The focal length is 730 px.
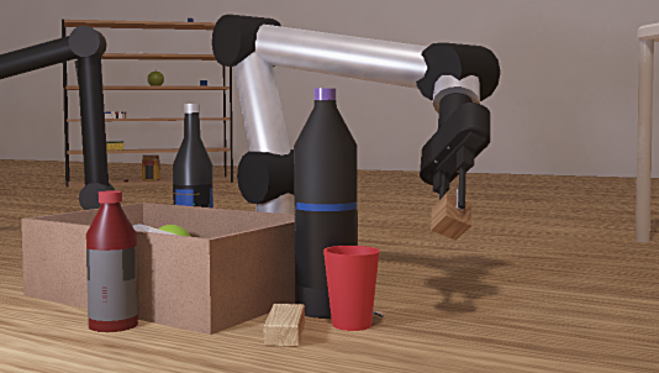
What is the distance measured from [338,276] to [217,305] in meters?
0.158

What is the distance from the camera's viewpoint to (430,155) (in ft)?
3.572

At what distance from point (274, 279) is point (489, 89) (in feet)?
1.526

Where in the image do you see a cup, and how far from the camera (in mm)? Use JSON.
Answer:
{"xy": [352, 285], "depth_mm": 925}

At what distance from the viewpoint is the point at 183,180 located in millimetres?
1334

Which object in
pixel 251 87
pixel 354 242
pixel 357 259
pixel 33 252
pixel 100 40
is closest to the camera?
pixel 357 259

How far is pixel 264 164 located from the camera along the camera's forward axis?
121.8 centimetres

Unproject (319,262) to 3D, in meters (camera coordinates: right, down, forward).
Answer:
(-0.014, 0.102, 0.987)

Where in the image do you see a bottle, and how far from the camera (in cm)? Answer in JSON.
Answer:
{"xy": [322, 199], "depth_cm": 97.8}

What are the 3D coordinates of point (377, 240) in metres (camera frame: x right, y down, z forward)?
(0.105, 0.119, 1.641)

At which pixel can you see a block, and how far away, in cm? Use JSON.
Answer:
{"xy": [451, 217], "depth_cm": 97.3}

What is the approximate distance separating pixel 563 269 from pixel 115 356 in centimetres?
82.9

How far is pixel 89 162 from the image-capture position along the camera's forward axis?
1522 mm

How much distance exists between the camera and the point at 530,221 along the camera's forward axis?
1943 mm

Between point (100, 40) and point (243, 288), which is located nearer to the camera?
point (243, 288)

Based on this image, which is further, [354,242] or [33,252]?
[33,252]

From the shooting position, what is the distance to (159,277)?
37.38 inches

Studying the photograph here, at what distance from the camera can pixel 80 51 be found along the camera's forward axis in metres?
1.488

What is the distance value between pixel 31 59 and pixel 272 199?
0.654 meters

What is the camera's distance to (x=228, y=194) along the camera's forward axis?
265.4 centimetres
